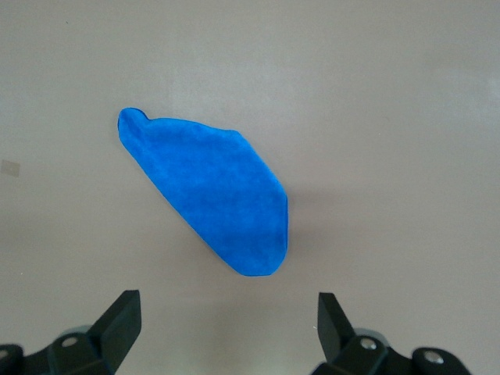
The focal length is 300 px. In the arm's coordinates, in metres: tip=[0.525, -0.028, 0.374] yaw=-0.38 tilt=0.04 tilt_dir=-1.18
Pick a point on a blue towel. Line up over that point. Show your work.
Blue towel: pixel (205, 168)
Going straight down, the gripper lands at: (237, 191)
Offset right in the image: about -0.054 m
Offset up in the image: about 0.042 m
Image right, in the arm's axes = (cos(yaw), sin(yaw)) = (cos(-0.38), sin(-0.38)) = (0.929, -0.371)
Image up, in the arm's axes = (-sin(yaw), cos(yaw)) = (0.371, 0.929)
Move = offset right * image right + offset up * image up = -0.054 * (0.929, -0.371) + 0.042 * (0.371, 0.929) = (-0.035, 0.059) m
Goal = tip + move = (0.525, -0.028) + (-0.035, 0.059) = (0.490, 0.031) m
Length of the move = sqrt((-0.035)^2 + 0.059^2) = 0.069 m
Lined up already (within 0.02 m)? 0.069 >= 0.02, so no
